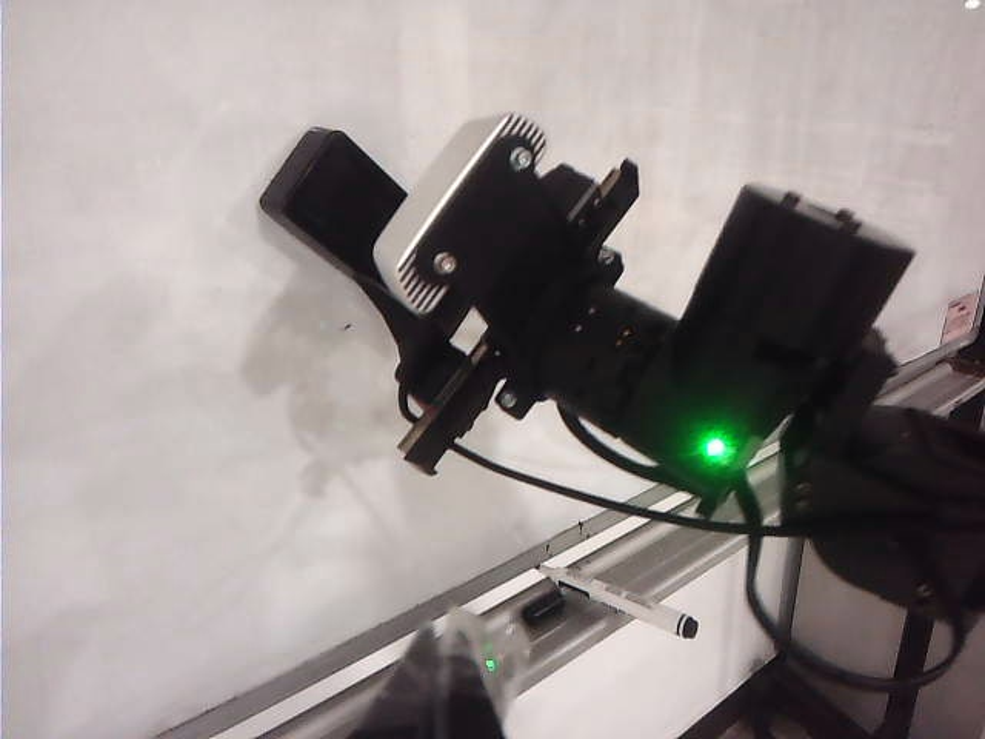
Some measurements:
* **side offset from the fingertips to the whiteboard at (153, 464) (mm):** left by 166
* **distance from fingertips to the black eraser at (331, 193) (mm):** 281
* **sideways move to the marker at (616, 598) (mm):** right by 86
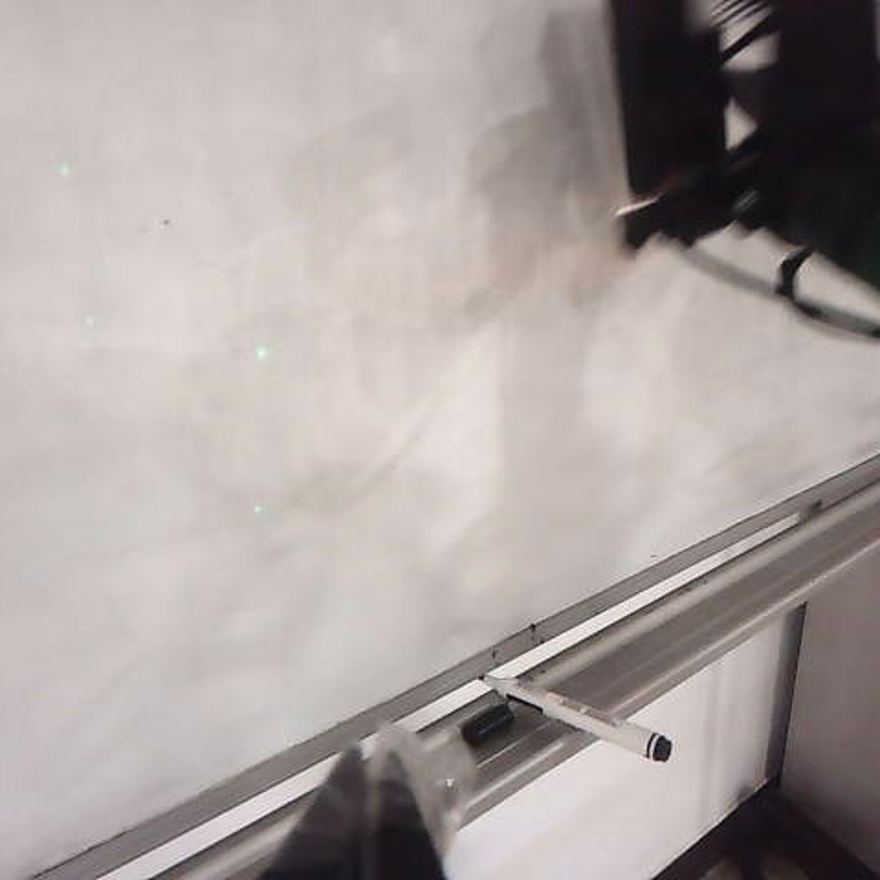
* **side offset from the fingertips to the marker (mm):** right by 87
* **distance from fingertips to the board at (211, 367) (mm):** 303
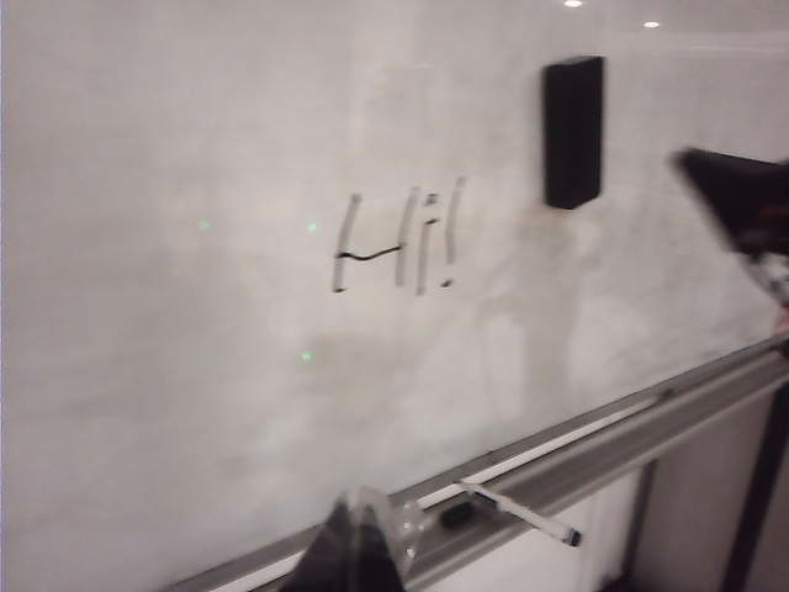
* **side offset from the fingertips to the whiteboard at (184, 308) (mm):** left by 133
